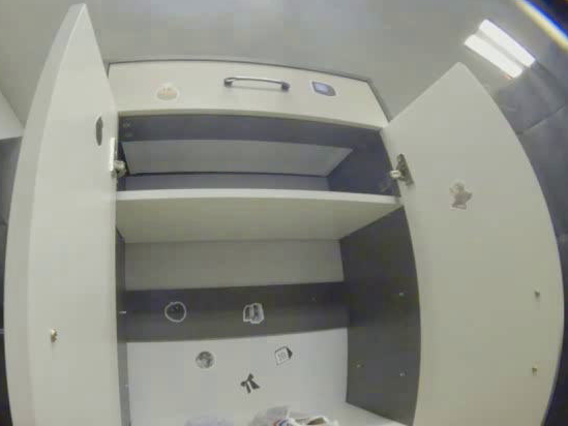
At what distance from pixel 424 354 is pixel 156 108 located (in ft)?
2.105

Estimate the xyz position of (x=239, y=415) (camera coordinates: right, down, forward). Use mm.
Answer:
(-65, 504, 609)

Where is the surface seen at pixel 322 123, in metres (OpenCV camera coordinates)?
(0.079, -0.184, 0.590)

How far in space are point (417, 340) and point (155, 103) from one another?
2.080 ft

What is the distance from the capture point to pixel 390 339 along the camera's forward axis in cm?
60.3

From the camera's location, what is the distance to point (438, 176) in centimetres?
49.9

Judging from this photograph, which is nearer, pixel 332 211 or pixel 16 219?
pixel 16 219

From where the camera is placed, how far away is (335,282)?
798mm

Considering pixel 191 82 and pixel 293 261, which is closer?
pixel 191 82

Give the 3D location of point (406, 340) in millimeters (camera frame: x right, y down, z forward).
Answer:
(249, 248, 559)

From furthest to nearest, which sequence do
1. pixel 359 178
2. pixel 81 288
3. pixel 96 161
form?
pixel 359 178, pixel 96 161, pixel 81 288

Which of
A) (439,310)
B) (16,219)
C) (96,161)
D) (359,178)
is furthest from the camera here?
(359,178)

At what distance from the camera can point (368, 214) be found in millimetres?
642

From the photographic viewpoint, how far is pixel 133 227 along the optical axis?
0.558 metres

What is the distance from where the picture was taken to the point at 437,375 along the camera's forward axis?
0.453 m

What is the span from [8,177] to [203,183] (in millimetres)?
713

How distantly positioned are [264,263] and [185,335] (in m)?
0.257

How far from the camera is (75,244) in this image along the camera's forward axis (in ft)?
0.735

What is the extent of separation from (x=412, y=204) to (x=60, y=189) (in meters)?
0.534

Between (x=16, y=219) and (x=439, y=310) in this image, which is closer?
(x=16, y=219)

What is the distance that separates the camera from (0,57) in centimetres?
155.5

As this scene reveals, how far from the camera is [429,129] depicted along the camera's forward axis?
1.650 feet

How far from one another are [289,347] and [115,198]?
53.4cm
